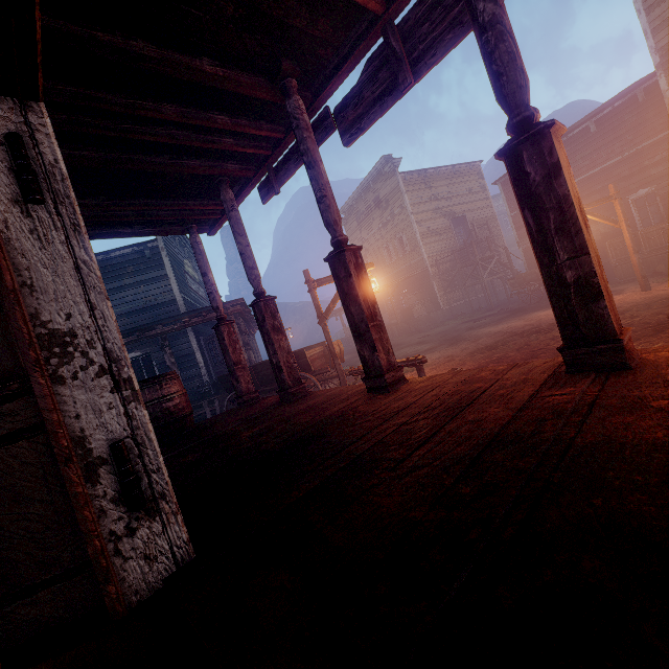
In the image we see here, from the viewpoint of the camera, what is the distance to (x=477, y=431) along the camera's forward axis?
75.1 inches

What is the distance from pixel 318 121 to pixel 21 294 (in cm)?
414

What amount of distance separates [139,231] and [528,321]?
473 inches

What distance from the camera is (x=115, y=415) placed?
1448mm

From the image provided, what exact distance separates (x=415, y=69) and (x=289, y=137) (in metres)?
2.01

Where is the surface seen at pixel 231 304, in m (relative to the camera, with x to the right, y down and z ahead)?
(-3.42, -0.99, 11.12)

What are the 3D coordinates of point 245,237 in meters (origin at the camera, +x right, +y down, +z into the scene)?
(-1.40, -1.52, 5.26)

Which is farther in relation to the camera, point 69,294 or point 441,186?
point 441,186

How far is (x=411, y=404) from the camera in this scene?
9.32ft

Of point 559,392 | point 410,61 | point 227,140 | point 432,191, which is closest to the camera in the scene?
point 559,392

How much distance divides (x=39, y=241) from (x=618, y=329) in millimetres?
3232

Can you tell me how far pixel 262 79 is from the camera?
3.77 meters

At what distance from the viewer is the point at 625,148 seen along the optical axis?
14.0 meters

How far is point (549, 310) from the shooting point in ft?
41.4

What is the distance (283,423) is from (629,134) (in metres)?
18.6

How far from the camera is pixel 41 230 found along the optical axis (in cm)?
142

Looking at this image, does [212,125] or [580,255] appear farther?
[212,125]

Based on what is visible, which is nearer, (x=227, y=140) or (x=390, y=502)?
(x=390, y=502)

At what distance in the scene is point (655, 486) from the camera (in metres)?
1.07

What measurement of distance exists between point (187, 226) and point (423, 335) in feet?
50.5

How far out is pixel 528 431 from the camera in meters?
1.71

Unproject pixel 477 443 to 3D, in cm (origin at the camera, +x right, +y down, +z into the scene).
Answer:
(75, 57, 176)

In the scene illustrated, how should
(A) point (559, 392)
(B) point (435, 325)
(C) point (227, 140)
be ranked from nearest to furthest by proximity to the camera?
1. (A) point (559, 392)
2. (C) point (227, 140)
3. (B) point (435, 325)
